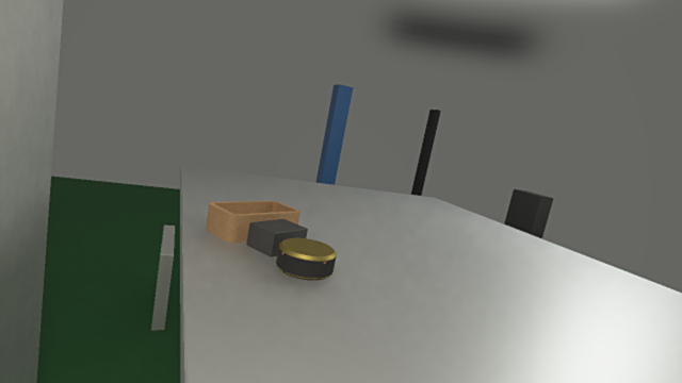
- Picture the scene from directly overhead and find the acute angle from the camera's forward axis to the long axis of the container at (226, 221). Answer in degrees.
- 39 degrees.
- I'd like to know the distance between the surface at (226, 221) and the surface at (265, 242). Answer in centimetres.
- 7.8cm.
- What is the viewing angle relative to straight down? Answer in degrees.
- 81 degrees.
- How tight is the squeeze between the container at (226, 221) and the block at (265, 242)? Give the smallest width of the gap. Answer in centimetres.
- 0.9cm.
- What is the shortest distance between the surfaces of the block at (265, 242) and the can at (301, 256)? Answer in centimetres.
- 1.4cm.
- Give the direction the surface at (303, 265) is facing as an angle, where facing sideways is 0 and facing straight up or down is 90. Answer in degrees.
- 0 degrees.
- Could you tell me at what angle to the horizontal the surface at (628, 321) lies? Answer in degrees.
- 0 degrees.
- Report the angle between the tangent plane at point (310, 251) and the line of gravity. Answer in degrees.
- 89 degrees.
